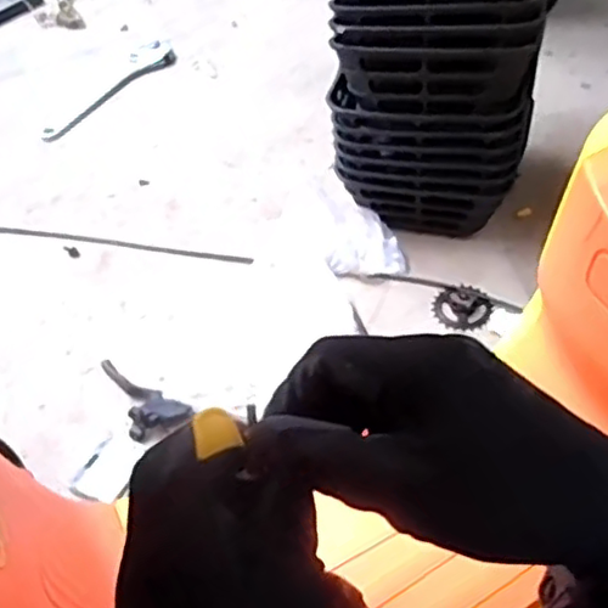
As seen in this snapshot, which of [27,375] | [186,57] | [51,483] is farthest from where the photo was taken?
[186,57]

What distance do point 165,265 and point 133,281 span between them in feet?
0.182

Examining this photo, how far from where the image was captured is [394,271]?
3.743 feet

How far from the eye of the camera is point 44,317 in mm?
1106

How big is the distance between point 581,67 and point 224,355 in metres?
0.971

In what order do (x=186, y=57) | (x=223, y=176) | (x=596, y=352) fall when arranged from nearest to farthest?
(x=596, y=352) → (x=223, y=176) → (x=186, y=57)

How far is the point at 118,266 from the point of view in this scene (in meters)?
1.170

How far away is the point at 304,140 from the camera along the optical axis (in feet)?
4.558

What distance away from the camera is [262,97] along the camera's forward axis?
149.1cm

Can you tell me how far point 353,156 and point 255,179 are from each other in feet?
0.887

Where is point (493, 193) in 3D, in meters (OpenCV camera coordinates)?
(0.271, -0.157, 1.065)

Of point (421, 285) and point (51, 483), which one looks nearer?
point (51, 483)

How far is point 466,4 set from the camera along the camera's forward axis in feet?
2.917

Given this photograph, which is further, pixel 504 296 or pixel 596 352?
pixel 504 296

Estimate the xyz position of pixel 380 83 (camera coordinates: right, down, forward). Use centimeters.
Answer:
(10.0, -28.8, 98.9)

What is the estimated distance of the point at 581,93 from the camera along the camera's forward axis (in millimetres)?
1483

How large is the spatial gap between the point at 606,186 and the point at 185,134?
102.5 centimetres

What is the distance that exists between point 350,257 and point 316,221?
75 mm

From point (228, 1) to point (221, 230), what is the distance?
2.676ft

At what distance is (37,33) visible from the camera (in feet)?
5.557

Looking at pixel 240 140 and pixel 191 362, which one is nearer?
pixel 191 362

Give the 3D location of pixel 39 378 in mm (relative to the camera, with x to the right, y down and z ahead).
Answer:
(-368, 105, 1038)

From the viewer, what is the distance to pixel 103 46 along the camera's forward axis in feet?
5.513
